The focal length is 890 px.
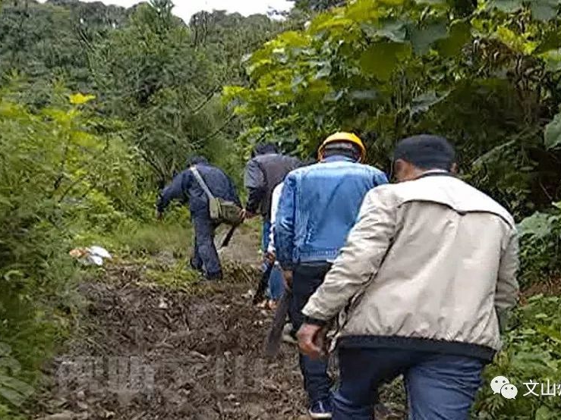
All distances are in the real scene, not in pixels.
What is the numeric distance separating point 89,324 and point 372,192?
429 centimetres

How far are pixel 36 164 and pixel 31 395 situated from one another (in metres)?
1.42

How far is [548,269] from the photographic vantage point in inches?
277

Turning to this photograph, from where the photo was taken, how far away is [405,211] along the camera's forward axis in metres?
3.52

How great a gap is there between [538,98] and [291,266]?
367 cm

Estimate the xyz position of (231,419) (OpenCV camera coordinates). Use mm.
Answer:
(-299, 1293, 5485)

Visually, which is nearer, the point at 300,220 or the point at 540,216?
the point at 300,220

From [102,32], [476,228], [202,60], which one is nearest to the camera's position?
[476,228]

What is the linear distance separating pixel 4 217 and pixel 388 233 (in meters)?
2.82

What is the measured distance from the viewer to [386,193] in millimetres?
3566

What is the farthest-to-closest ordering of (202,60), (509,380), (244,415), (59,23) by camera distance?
(59,23) → (202,60) → (244,415) → (509,380)

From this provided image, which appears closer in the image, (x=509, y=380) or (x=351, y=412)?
(x=351, y=412)

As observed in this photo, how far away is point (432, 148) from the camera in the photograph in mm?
3747

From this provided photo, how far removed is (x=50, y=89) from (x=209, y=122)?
13.6 m

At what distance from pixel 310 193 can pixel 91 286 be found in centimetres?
417

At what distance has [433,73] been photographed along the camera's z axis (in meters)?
8.15

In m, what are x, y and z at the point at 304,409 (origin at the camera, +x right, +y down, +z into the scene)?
(0.15, 1.30, 5.77)

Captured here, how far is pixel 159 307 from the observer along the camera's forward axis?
871 centimetres

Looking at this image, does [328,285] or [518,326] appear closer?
[328,285]

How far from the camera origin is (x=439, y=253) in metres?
3.48

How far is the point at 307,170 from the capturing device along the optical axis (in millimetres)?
5279

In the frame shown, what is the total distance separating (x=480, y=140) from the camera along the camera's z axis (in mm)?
8450

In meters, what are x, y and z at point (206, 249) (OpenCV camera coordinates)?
(-0.90, 0.48, 10.80)
